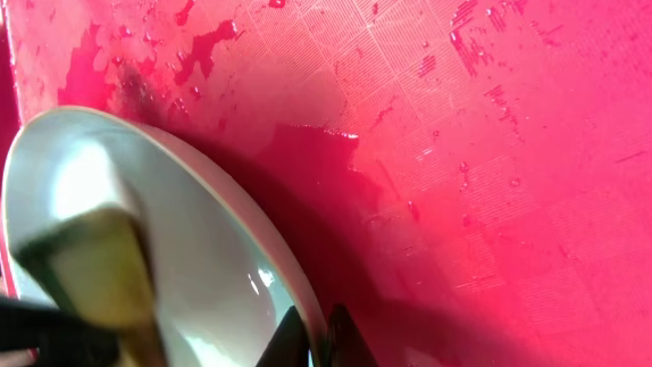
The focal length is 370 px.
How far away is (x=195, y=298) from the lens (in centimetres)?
12.6

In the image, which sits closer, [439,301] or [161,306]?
[439,301]

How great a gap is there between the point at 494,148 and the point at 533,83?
1.3 centimetres

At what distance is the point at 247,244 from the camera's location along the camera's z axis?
107 millimetres

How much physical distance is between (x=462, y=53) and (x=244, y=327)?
102 mm

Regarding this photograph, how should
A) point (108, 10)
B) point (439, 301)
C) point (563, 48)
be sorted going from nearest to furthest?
point (563, 48) < point (439, 301) < point (108, 10)

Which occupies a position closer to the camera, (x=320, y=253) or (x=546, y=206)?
(x=546, y=206)

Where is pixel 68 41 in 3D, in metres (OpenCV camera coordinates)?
(-0.101, -0.056, 0.141)

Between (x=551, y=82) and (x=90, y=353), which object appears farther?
(x=90, y=353)

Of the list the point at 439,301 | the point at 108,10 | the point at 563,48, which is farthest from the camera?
the point at 108,10

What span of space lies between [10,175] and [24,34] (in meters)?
0.063

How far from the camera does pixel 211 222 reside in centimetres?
11.2

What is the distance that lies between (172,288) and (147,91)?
70 mm

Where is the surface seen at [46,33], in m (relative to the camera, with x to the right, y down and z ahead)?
(-0.115, -0.062, 0.148)

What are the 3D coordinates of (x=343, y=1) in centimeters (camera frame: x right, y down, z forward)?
(0.4, -4.0, 8.2)

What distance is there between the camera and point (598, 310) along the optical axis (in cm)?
7.0

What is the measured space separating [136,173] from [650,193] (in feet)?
0.440

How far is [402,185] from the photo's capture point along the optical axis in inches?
3.33

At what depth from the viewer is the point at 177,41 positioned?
111 millimetres

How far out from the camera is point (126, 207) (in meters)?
0.132

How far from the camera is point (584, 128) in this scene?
6.5 centimetres

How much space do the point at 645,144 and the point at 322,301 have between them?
80 millimetres

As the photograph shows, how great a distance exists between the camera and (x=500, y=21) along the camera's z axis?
68 mm
